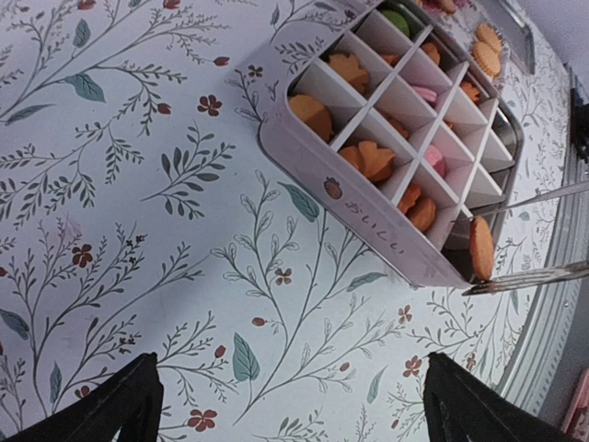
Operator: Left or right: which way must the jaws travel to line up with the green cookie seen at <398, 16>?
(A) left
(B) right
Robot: B
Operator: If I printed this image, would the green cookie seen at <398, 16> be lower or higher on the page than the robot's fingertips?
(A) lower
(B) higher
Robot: B
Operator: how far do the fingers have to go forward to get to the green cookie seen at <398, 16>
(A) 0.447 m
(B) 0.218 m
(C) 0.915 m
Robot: B
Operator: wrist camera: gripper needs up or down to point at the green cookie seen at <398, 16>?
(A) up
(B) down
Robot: A
